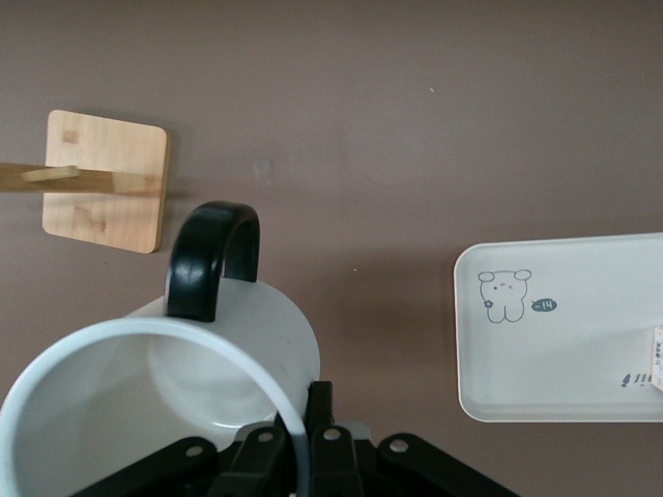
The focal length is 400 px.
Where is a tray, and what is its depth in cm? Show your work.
Pixel: (557, 316)
Edges: (558, 240), (558, 420)
Span in pixels = 420 − 240 = 180 px
Actual span ≈ 21.9 cm
Distance from the camera = focal length × actual span ÷ span in pixels = 400 × 21.9 ÷ 180 = 48.7 cm
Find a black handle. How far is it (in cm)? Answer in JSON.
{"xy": [218, 240], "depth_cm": 12.6}
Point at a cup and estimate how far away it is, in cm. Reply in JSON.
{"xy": [210, 328], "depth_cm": 12.1}
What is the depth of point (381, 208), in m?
0.476
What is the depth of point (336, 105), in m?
0.466
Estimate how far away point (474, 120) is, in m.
0.449
